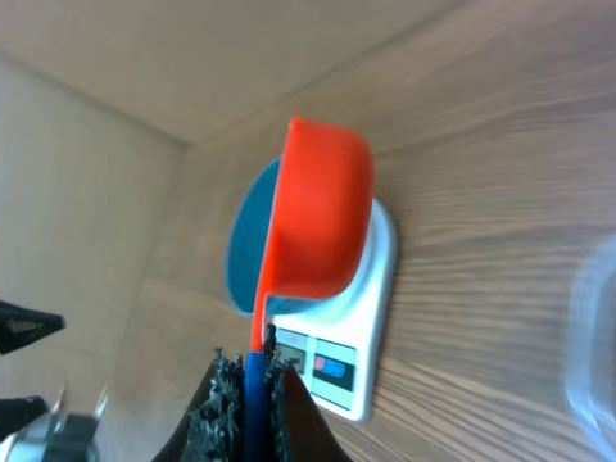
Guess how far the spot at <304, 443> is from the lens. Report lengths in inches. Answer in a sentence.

Seen from the camera, the spot at <304, 443> lies at a depth of 2.3 in.

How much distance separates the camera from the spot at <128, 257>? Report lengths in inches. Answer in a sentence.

The spot at <128, 257> is at a depth of 43.2 in.

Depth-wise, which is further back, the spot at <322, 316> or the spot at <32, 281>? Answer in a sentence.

Between the spot at <322, 316> and the spot at <32, 281>, the more distant from the lens is the spot at <32, 281>.

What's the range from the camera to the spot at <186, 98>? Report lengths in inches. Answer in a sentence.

The spot at <186, 98> appears at a camera distance of 33.2 in.

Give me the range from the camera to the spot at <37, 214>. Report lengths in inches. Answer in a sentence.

The spot at <37, 214> has a depth from the camera of 37.3 in.

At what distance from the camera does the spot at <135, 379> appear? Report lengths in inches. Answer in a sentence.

The range from the camera to the spot at <135, 379> is 35.1 in.

